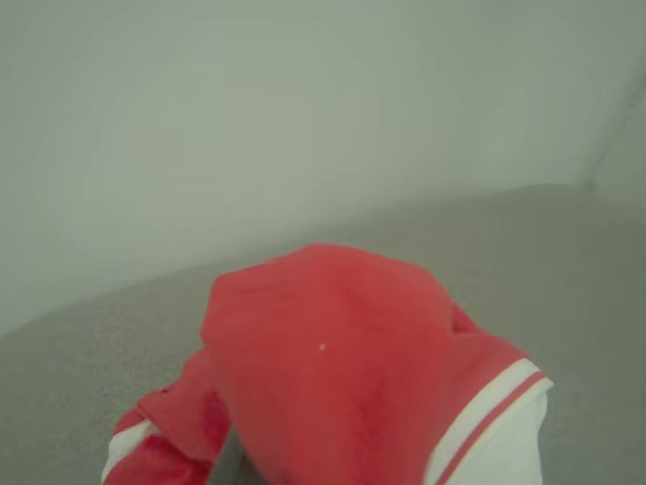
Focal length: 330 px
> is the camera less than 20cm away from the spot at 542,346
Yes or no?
no
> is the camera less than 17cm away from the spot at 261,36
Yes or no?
no
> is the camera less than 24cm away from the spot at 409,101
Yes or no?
no
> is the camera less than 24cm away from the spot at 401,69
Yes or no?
no
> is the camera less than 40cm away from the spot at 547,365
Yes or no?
yes
